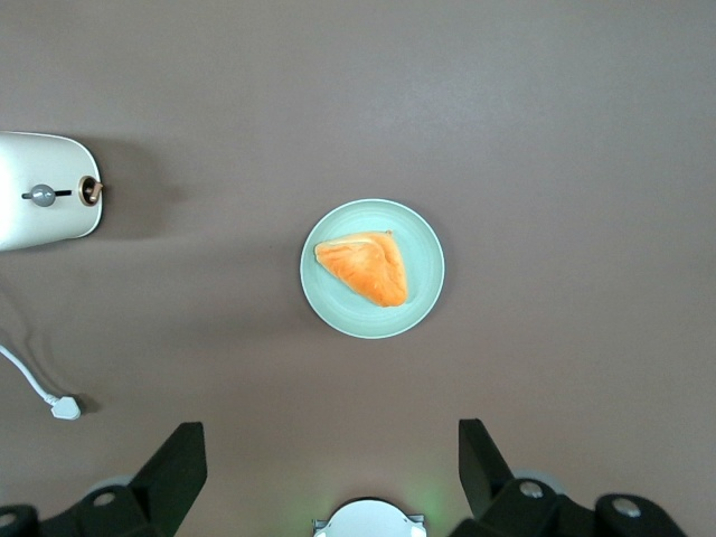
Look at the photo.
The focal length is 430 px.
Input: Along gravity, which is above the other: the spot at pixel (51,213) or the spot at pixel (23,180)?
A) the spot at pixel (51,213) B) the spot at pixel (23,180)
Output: B)
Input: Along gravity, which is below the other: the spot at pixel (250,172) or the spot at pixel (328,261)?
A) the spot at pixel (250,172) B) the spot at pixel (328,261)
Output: A)
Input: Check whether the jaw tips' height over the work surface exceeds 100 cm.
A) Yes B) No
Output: B)
